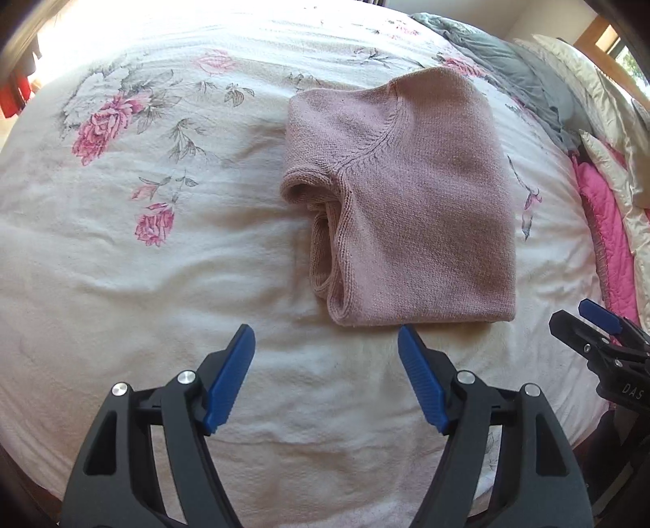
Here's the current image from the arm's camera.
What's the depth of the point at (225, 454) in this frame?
15.5 cm

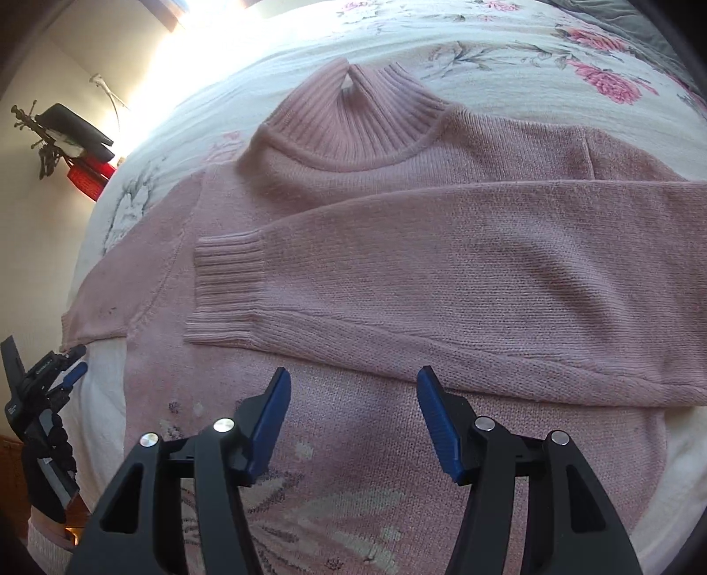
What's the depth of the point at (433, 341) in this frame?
13.7 cm

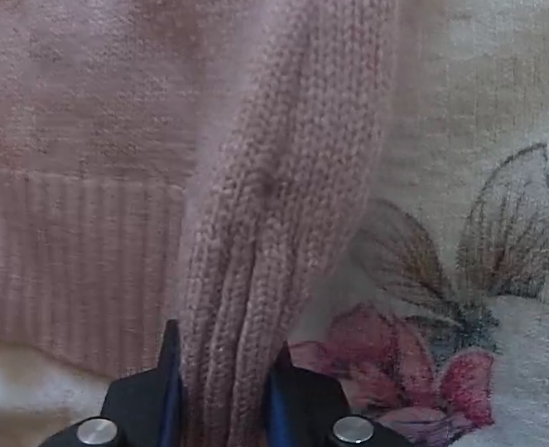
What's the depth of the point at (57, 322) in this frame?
17.1 cm

